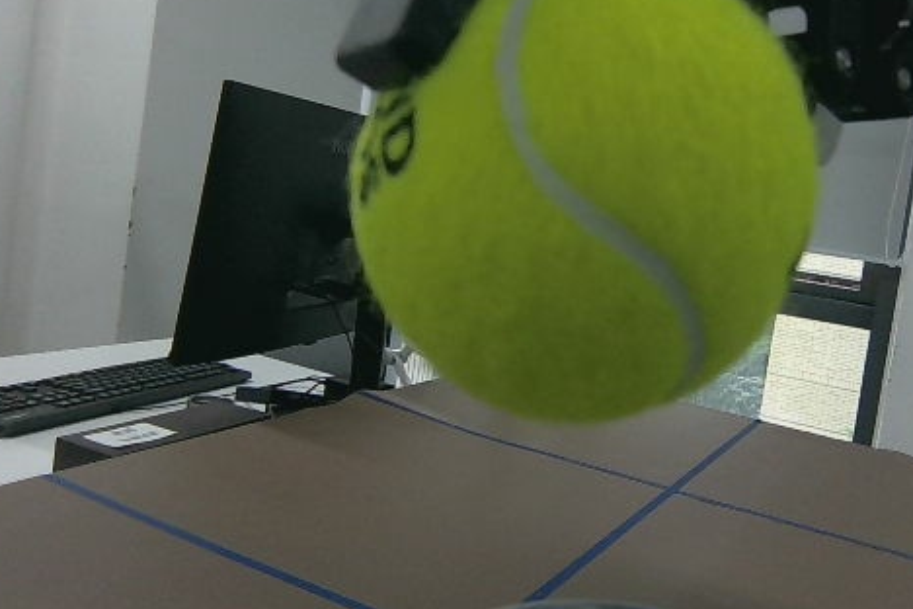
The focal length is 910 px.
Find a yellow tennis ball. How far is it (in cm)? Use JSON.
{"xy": [584, 202], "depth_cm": 11.0}
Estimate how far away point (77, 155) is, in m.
2.338
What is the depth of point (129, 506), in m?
0.685
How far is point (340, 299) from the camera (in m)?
1.263
